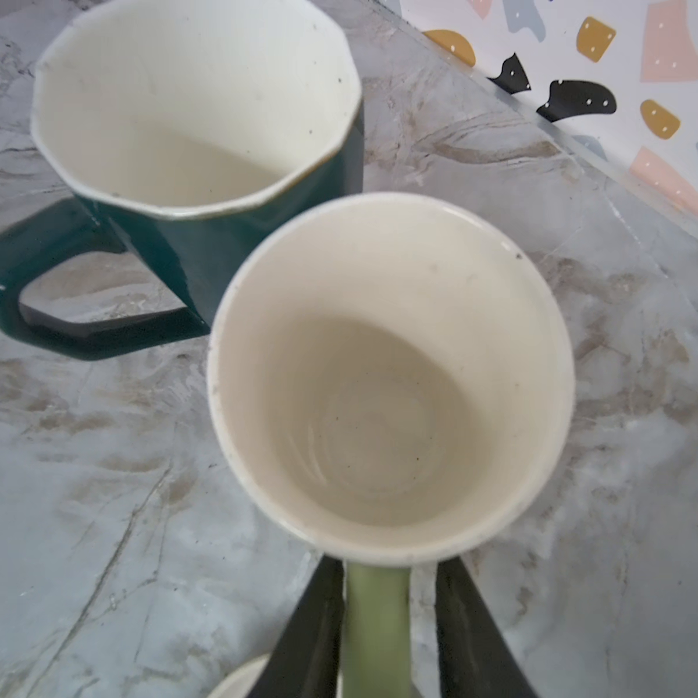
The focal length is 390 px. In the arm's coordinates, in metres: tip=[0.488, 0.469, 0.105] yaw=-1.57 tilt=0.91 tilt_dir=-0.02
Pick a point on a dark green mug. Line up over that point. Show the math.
Dark green mug: at (197, 121)
Where the gripper would land: (385, 569)
Error right in the image ≈ -0.067 m
Error up in the image ≈ 0.131 m
Image right, in the arm's axes = (cos(yaw), sin(yaw)) = (cos(-1.57), sin(-1.57)) = (0.001, -1.000)
Image up, in the arm's axes = (-sin(yaw), cos(yaw)) = (1.000, 0.001)
Move = error right · image right + error up · image up = -0.067 · (0.001, -1.000) + 0.131 · (1.000, 0.001) = (0.131, 0.067) m
New position = tip + move = (0.488, 0.469) + (0.131, 0.067) = (0.619, 0.536) m
Distance to move = √(0.131² + 0.067²) = 0.147 m
Lined up before moving (within 0.02 m)? 0.147 ≥ 0.02, so no
